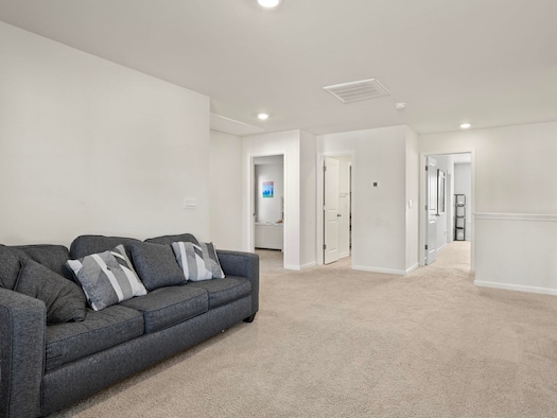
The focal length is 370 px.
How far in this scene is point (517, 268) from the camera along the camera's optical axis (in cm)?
474

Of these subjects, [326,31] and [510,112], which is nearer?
[326,31]

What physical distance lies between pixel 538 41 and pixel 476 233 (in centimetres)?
281

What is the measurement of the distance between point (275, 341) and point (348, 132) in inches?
165

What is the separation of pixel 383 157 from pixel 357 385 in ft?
14.0

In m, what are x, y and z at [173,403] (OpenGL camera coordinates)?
(-0.60, -1.11, -2.13)

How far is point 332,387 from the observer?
2.30m

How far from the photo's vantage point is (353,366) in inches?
102

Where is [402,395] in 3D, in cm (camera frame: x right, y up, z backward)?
(74, -111, -221)

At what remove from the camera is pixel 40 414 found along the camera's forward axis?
1.84m

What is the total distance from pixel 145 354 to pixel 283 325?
138 cm

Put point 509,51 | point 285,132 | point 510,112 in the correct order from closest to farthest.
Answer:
point 509,51 < point 510,112 < point 285,132

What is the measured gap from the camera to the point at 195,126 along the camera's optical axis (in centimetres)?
413

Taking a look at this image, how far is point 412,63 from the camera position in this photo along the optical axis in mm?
3230

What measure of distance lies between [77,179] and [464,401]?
3164 millimetres

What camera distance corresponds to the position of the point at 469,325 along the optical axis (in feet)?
11.3

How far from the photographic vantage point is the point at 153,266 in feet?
9.64

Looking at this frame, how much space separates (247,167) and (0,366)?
16.5 feet

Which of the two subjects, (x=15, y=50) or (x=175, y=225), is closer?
(x=15, y=50)

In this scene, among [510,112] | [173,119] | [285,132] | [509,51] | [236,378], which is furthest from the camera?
[285,132]

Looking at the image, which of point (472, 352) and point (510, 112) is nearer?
point (472, 352)

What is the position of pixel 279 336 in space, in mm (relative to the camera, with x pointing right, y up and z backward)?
(10, -1080, -3124)

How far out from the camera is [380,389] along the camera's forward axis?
2272 mm
